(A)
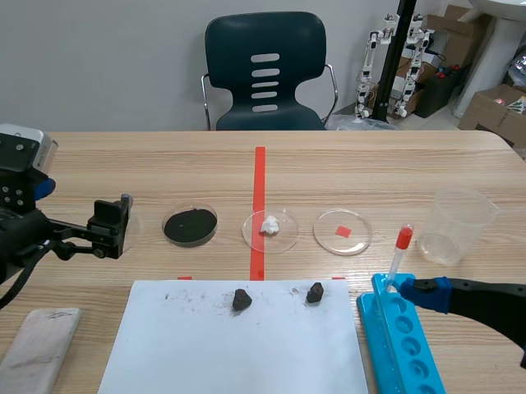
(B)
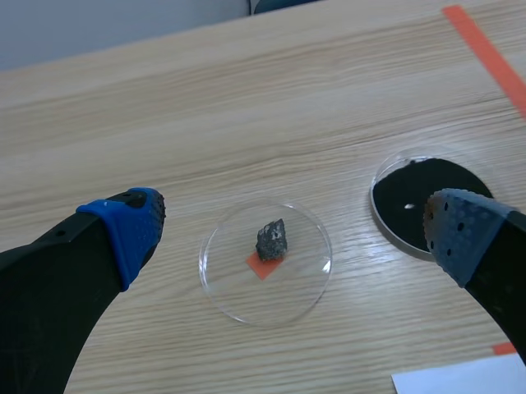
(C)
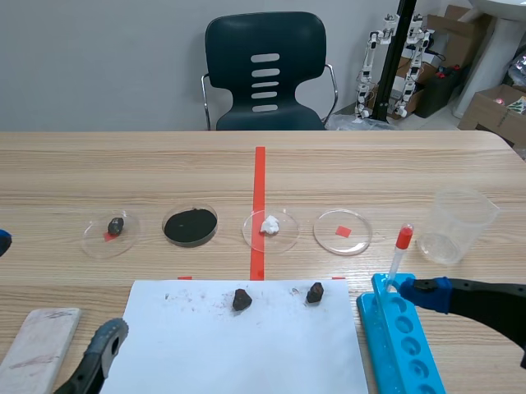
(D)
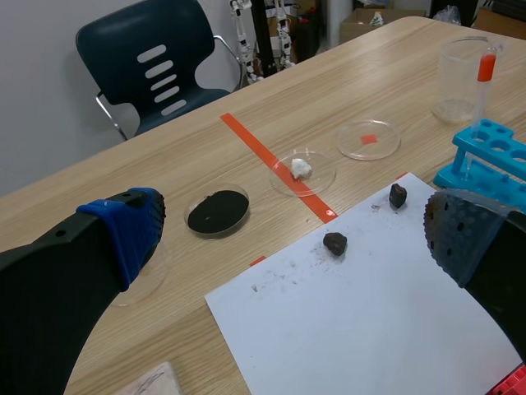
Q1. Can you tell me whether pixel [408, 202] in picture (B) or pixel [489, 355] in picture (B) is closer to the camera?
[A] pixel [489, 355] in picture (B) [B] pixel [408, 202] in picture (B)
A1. A

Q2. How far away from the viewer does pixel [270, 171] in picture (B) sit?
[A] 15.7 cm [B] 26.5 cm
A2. B

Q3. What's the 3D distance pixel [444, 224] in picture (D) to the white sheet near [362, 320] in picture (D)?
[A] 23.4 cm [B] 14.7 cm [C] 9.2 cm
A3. A

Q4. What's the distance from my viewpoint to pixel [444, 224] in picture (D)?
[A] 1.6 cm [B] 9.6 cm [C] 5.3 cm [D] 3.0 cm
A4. B

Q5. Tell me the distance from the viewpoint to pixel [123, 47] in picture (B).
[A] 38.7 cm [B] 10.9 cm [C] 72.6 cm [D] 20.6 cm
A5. A

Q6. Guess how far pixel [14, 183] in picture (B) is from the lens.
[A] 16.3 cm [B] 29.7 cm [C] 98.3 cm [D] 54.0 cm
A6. B

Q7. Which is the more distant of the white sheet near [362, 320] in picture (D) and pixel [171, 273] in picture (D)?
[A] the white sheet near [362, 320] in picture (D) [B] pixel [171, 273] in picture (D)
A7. B

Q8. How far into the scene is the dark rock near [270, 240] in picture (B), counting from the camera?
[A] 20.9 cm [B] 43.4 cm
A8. A

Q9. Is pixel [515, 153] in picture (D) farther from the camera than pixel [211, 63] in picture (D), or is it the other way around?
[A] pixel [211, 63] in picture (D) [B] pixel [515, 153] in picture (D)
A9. A

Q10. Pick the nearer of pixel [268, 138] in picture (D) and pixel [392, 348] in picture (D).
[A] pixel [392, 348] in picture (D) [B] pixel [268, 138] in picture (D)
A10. A

